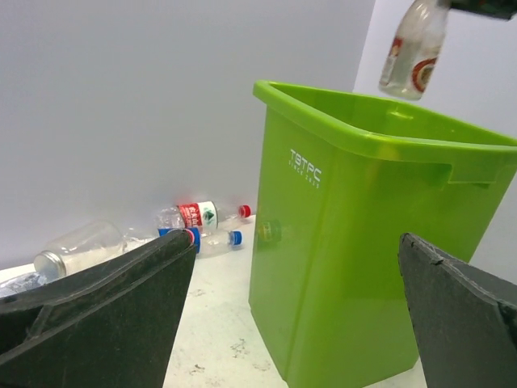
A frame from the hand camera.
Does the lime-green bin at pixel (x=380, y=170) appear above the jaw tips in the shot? yes
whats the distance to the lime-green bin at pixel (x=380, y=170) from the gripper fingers 18.7cm
